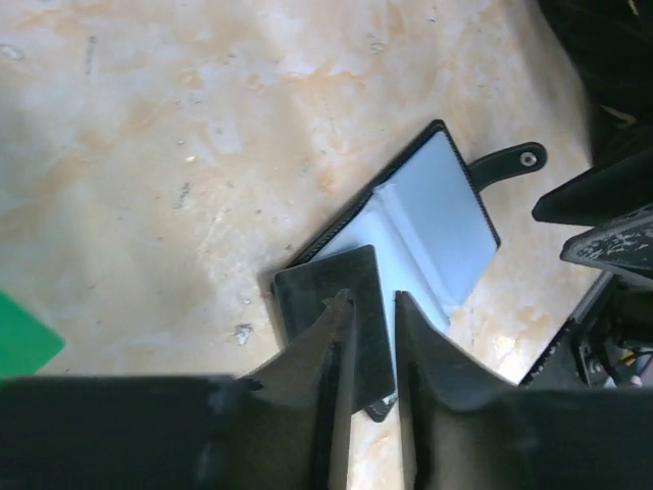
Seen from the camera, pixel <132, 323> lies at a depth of 17.4 centimeters.
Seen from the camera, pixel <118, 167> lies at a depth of 17.2 centimeters.
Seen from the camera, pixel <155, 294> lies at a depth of 17.9 centimeters.
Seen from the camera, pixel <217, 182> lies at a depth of 19.3 centimeters.
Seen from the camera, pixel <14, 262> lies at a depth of 15.4 centimeters.
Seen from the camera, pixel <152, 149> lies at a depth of 17.9 centimeters.
